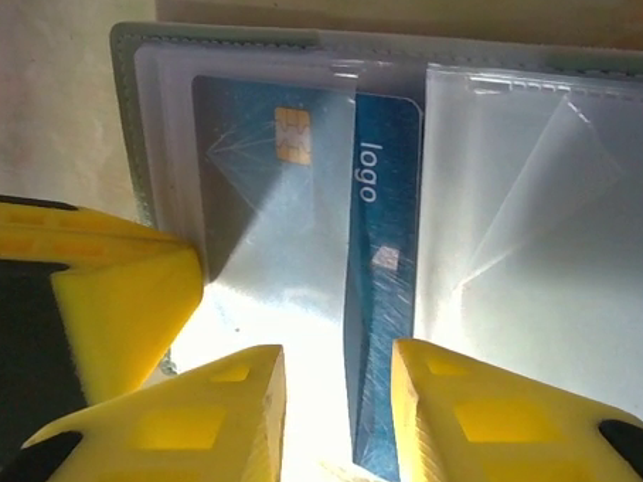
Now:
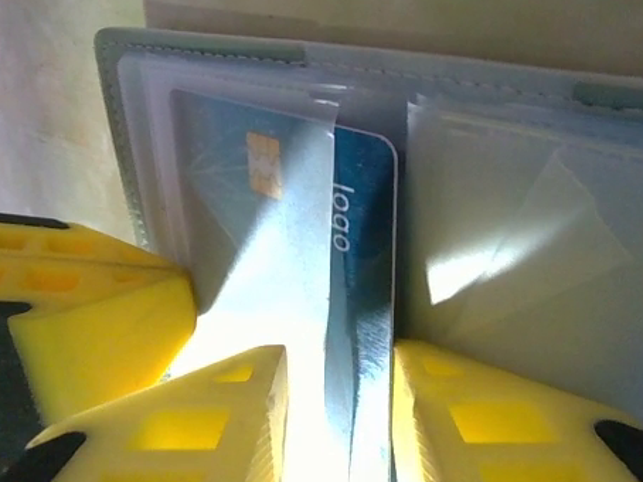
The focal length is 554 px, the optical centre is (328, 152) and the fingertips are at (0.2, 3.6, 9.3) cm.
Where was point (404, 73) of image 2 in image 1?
[407, 52]
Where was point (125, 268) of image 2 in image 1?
[139, 241]
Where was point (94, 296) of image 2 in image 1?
[119, 261]
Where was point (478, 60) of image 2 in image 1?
[469, 39]
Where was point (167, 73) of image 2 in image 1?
[190, 60]
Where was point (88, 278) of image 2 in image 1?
[111, 247]
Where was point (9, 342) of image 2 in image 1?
[51, 295]
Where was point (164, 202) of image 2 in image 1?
[175, 181]
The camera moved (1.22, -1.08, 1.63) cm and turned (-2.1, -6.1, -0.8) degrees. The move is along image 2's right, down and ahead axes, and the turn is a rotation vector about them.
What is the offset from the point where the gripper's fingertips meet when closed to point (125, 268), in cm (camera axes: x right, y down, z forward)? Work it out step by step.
Match in image 1: (139, 241)
Lens distortion: small
With the camera's turn undone = (139, 241) rotated by (2.1, 6.1, 0.8) degrees = (203, 216)
Parallax in x = 203 - 125 = 78 px
Pixels from centre = 203 - 328 = -125 px
Depth = (focal length * move right - pixels from centre * move ahead) / parallax = (554 * 1.22 - (-125) * 1.63) / 78 = (675.88 - (-203.75)) / 78 = 879.63 / 78 = 11.3 cm
Right of the camera = (x - centre x) * depth / focal length = (125 - 328) * 11.3 / 554 = -4.1 cm
Down from the camera = (y - centre y) * depth / focal length = (268 - 152) * 11.3 / 554 = 2.4 cm
Offset = (right, down, depth) - fingertips = (-4.1, 2.4, 11.3) - (0.2, 3.6, 9.3) = (-4.3, -1.2, 2.0) cm
Would the fingertips close on that exact spot? no
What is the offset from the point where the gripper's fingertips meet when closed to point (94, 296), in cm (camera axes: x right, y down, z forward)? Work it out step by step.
Match in image 1: (119, 261)
Lens distortion: small
With the camera's turn undone = (119, 261) rotated by (2.1, 6.1, 0.8) degrees = (184, 234)
Parallax in x = 184 - 94 = 90 px
Pixels from centre = 184 - 328 = -144 px
Depth = (focal length * move right - pixels from centre * move ahead) / parallax = (554 * 1.22 - (-144) * 1.63) / 90 = (675.88 - (-234.72)) / 90 = 910.6 / 90 = 10.1 cm
Right of the camera = (x - centre x) * depth / focal length = (94 - 328) * 10.1 / 554 = -4.3 cm
Down from the camera = (y - centre y) * depth / focal length = (296 - 152) * 10.1 / 554 = 2.6 cm
Offset = (right, down, depth) - fingertips = (-4.3, 2.6, 10.1) - (0.2, 3.6, 9.3) = (-4.5, -1.0, 0.8) cm
Would the fingertips close on that exact spot? maybe
